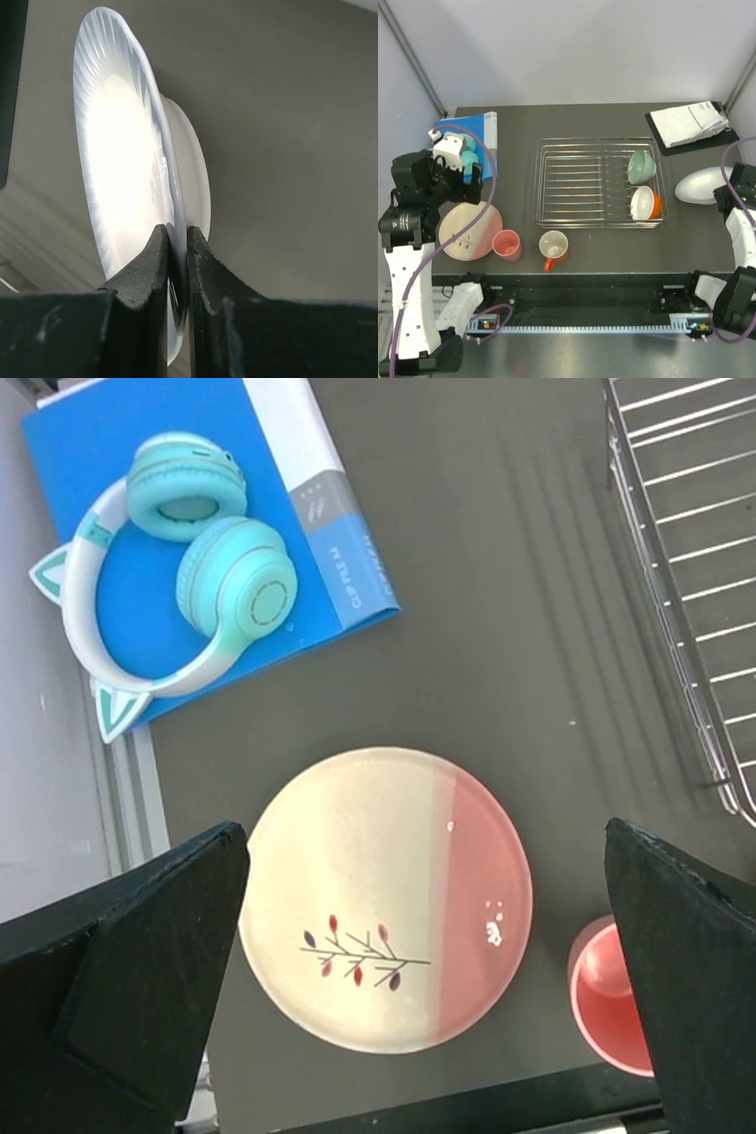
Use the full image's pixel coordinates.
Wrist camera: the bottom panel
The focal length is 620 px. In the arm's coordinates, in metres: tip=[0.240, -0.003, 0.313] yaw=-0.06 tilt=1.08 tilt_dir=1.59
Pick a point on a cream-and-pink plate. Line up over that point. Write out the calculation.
Cream-and-pink plate: at (388, 898)
Where the gripper would land: (486, 869)
Offset right in the image ≈ -0.069 m
Offset up in the image ≈ -0.020 m
Image right, in the arm's axes = (cos(yaw), sin(yaw)) = (cos(-0.06), sin(-0.06)) = (0.998, -0.060)
Image up, in the arm's axes = (-sin(yaw), cos(yaw)) = (0.060, 0.998)
Move = offset right * image right + offset up * image up = -0.069 * (0.998, -0.060) + (-0.020) * (0.060, 0.998) = (-0.070, -0.016) m
Target = tip + move = (0.240, -0.003) + (-0.070, -0.016) = (0.170, -0.019) m
Distance to move = sqrt((-0.070)^2 + (-0.016)^2) = 0.072 m
Lined up already (within 0.02 m)? 0.072 >= 0.02, so no
